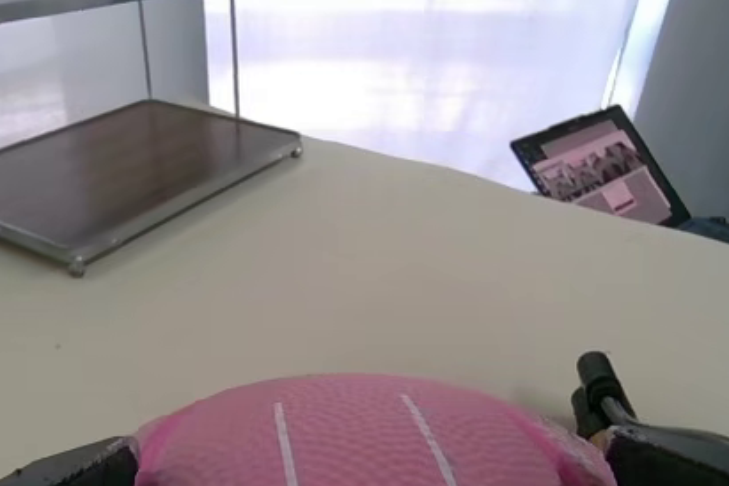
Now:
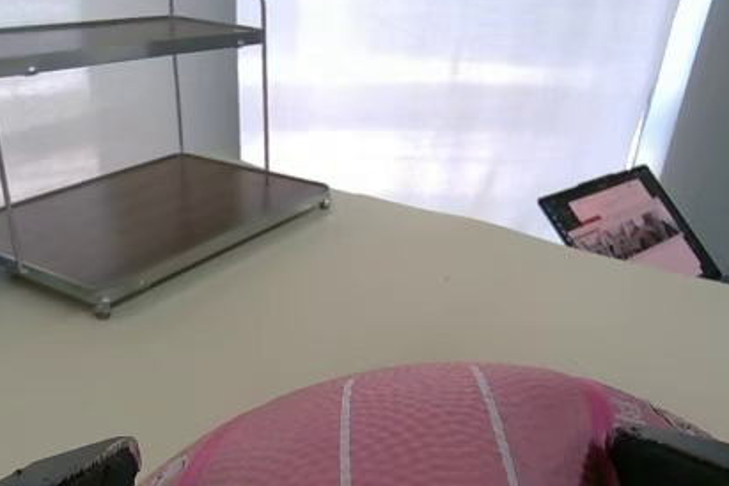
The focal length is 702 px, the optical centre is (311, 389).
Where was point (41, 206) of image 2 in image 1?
[9, 159]
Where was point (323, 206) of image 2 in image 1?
[295, 155]
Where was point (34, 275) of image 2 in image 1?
[6, 234]
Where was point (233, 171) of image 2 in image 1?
[203, 118]
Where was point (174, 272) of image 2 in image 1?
[147, 227]
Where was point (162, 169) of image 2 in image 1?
[131, 117]
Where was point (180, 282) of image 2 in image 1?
[153, 238]
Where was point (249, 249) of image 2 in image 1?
[221, 201]
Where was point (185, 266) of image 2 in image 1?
[157, 222]
